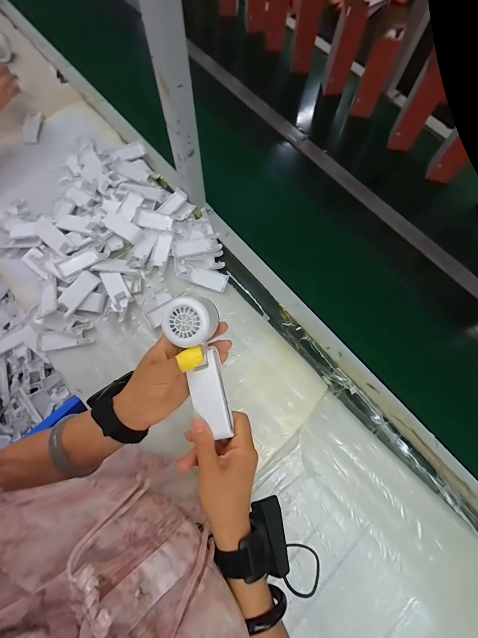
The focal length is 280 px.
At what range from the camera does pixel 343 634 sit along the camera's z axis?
0.425m

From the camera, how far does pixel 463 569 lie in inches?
17.43

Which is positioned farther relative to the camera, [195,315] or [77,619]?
[195,315]

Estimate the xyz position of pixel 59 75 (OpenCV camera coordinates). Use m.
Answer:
(-0.499, -0.677, 0.789)

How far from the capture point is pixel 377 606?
1.417 ft

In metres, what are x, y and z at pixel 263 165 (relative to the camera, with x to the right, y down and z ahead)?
(0.064, -0.403, 0.746)

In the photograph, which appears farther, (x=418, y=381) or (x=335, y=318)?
(x=335, y=318)

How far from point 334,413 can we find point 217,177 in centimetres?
58.7

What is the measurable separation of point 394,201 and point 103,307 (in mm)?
875

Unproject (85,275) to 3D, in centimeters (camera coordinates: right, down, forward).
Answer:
(-30.8, -8.7, 57.0)

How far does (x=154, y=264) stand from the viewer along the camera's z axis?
60.1cm

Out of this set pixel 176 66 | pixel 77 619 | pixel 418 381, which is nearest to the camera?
pixel 77 619

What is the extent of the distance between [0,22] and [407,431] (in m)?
1.540

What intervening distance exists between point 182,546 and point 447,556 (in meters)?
0.464

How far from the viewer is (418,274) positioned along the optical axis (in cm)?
78.2

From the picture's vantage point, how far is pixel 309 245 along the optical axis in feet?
2.746

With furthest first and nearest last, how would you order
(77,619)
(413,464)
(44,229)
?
(44,229) > (413,464) > (77,619)

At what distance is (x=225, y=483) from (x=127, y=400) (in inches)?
5.40

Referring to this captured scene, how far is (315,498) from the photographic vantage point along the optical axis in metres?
0.479

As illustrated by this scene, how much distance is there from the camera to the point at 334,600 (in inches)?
17.03

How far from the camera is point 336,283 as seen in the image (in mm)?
851

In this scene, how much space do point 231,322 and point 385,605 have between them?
1.668ft
